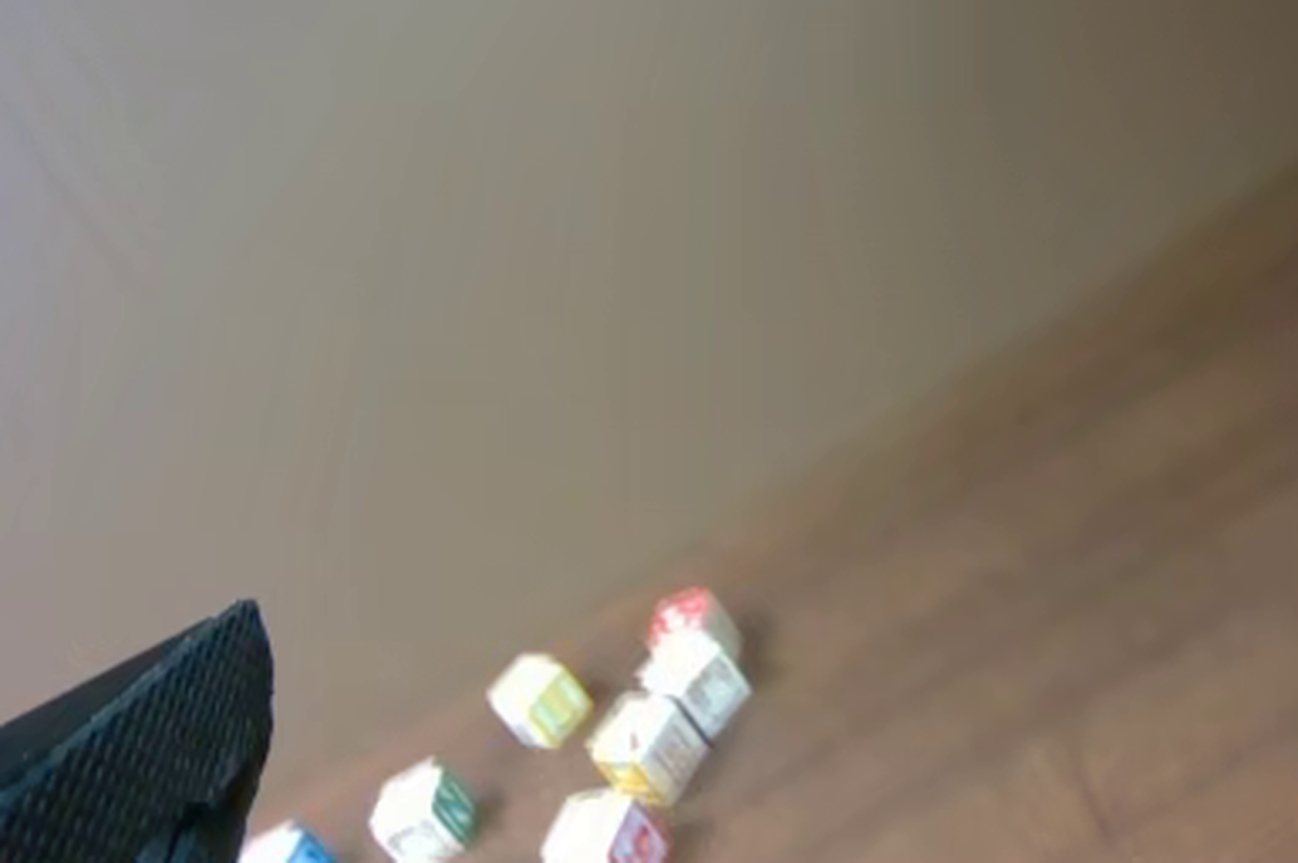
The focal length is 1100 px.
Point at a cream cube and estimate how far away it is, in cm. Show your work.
Pixel: (601, 837)
Endpoints: (547, 836), (669, 836)
Size in the image = 669 - 547 = 122 px
Real size ~ 4.7 cm
Distance from the camera = focal length * real size / size in the image = 1100 * 4.7 / 122 = 42.4 cm
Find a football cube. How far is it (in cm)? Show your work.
Pixel: (649, 746)
Endpoints: (607, 719), (689, 774)
Size in the image = sqrt((689 - 607)**2 + (774 - 719)**2) = 99 px
Real size ~ 4.1 cm
Distance from the camera = focal length * real size / size in the image = 1100 * 4.1 / 99 = 45.6 cm
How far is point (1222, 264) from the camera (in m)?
0.604
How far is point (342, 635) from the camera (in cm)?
63.4
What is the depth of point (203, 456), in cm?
59.9
